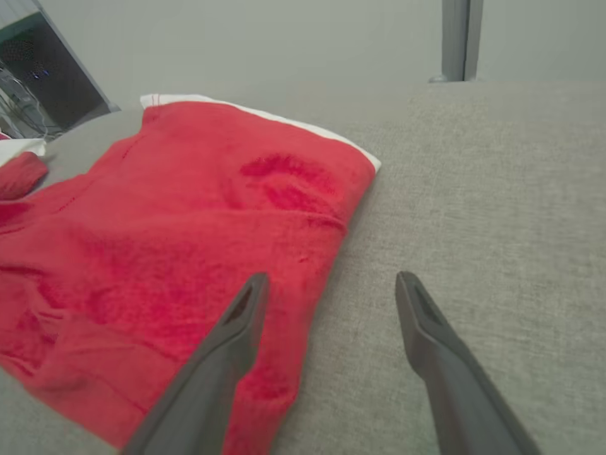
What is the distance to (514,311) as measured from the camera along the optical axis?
108 millimetres

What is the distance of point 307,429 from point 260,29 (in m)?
0.717

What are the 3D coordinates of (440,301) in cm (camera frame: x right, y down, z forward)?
(5.5, 3.0, 11.9)

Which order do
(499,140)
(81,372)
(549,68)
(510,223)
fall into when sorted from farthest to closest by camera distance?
(549,68) > (499,140) > (510,223) > (81,372)

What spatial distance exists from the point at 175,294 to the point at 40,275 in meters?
0.050

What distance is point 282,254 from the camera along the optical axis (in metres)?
0.117

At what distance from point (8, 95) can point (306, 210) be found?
7.137 ft

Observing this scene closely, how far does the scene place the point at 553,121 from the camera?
0.611 ft

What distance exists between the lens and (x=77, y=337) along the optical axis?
95 millimetres

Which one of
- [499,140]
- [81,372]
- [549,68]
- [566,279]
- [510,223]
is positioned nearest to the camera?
[81,372]

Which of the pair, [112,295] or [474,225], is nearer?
[112,295]

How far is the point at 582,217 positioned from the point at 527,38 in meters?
0.465

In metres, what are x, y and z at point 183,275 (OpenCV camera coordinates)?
(-0.043, 0.017, 0.115)

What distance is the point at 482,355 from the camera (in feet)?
0.332

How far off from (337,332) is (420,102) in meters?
0.205

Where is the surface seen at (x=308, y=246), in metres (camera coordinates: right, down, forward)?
(0.002, 0.007, 0.120)

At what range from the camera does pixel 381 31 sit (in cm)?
54.8

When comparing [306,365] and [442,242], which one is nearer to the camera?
[306,365]

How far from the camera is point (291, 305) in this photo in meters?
0.110

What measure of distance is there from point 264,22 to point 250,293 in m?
0.682

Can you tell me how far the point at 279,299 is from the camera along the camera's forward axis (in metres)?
0.109

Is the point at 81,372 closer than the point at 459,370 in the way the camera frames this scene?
No

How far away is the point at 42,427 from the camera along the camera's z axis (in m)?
0.140
